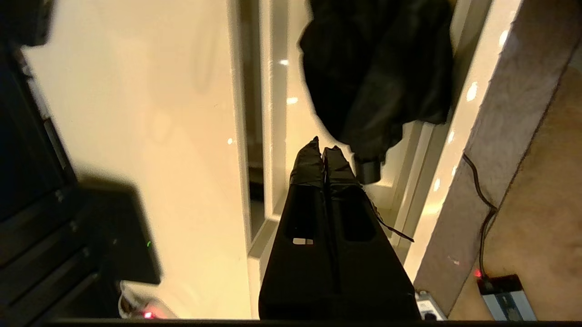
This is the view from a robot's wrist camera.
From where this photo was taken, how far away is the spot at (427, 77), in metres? From the lens, the spot at (427, 77) is about 0.254m away.
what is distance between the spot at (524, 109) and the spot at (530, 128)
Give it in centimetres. A string stretched from the spot at (524, 109) to the spot at (530, 128) would measure 4.5cm.
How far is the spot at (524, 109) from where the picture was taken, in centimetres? The distance from the camera to the spot at (524, 109) is 58.6cm.
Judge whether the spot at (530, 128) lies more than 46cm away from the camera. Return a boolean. True
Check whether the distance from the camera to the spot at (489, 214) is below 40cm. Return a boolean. False
